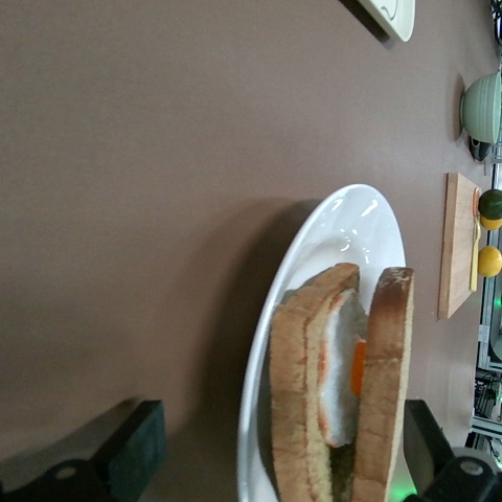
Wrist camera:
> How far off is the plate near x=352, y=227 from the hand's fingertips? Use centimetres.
about 13.4 centimeters
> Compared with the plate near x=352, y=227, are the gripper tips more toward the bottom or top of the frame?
bottom
